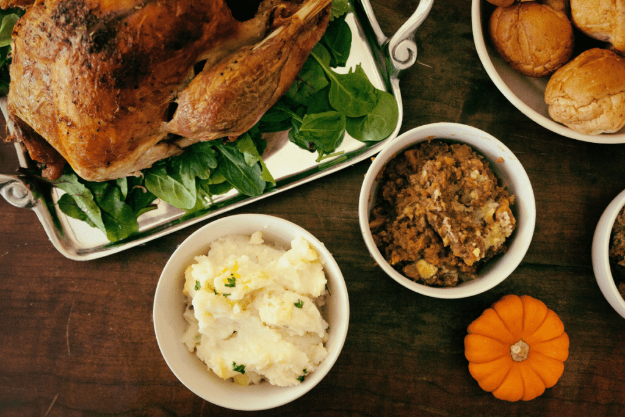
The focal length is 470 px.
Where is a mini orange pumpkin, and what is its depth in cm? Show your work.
Pixel: (517, 348)
Edges: (491, 391), (543, 303)
Apparent span = √((543 − 491)² + (391 − 303)²) = 102 px
Actual span ≈ 8.5 cm
Depth = focal length × actual span / apparent span = 470 × 8.5 / 102 = 39.2 cm
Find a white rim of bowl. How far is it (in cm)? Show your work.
Pixel: (336, 292)
Edges: (152, 308), (347, 313)
Apparent span = √((347 − 152)² + (313 − 308)²) = 195 px
Actual span ≈ 14.2 cm
Depth = focal length × actual span / apparent span = 470 × 14.2 / 195 = 34.2 cm
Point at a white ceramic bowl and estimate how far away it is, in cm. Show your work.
Pixel: (177, 323)
Edges: (183, 383), (310, 235)
Apparent span = √((310 − 183)² + (383 − 235)²) = 195 px
Actual span ≈ 14.5 cm
Depth = focal length × actual span / apparent span = 470 × 14.5 / 195 = 34.9 cm
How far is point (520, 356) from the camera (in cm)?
38.4
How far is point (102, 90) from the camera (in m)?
0.292
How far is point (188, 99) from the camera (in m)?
0.304
